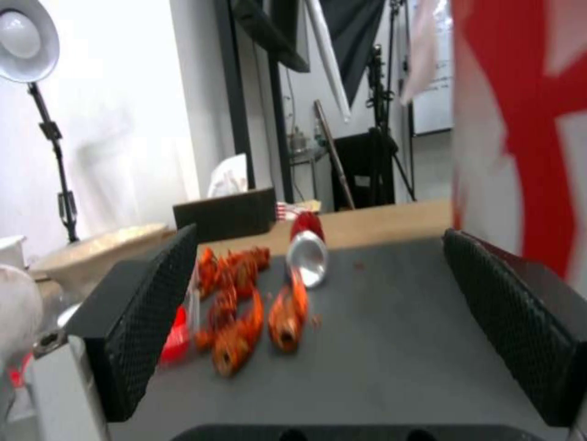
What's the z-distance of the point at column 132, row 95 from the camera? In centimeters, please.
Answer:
I'd estimate 78.7 cm.
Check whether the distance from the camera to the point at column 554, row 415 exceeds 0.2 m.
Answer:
nope
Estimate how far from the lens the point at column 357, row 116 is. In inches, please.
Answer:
It's 98.4 in away.
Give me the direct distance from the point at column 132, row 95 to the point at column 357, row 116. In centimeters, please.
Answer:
About 200.9 cm.
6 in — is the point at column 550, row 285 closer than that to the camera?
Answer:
yep
